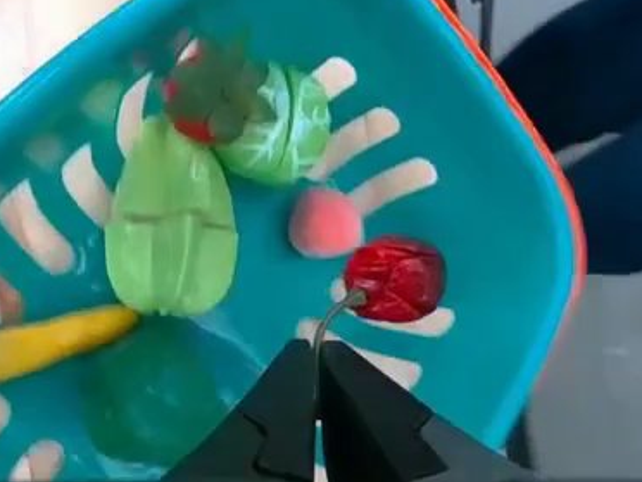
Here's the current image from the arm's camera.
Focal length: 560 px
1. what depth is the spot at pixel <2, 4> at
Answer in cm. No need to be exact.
21 cm
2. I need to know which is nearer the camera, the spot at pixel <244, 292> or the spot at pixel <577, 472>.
The spot at pixel <244, 292>
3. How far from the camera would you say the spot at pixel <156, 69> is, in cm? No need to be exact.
18 cm
